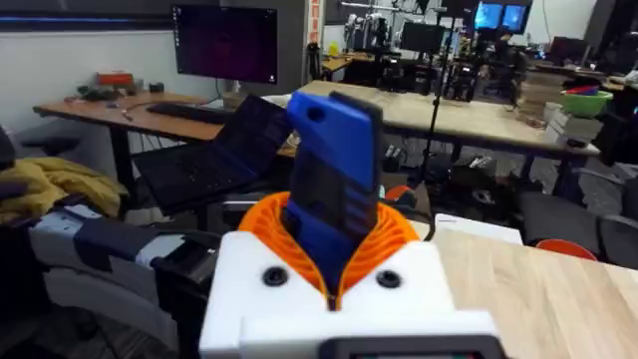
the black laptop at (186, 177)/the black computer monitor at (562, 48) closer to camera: The black laptop.
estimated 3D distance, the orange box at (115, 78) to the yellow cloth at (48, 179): 0.879 m.
